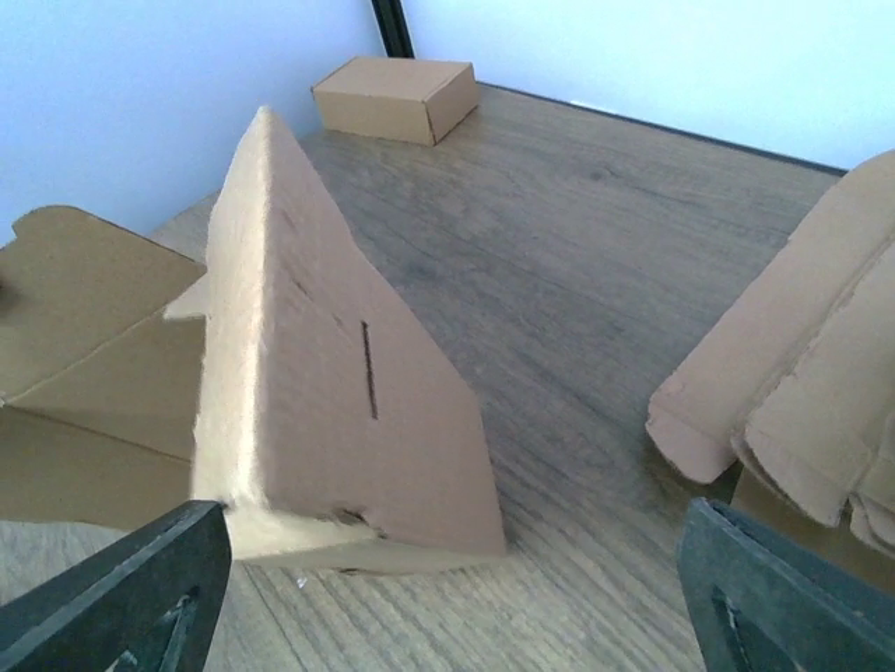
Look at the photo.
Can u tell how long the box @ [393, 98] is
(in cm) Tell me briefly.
I'd put the box @ [393, 98] at 20.1 cm.
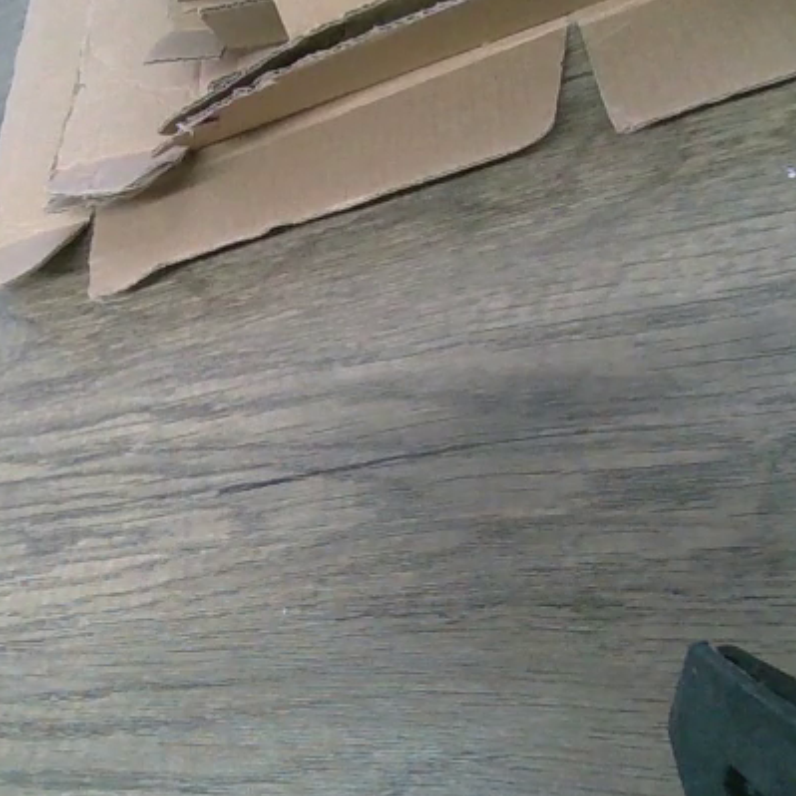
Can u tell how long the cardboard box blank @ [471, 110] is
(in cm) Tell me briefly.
I'd put the cardboard box blank @ [471, 110] at 16.4 cm.
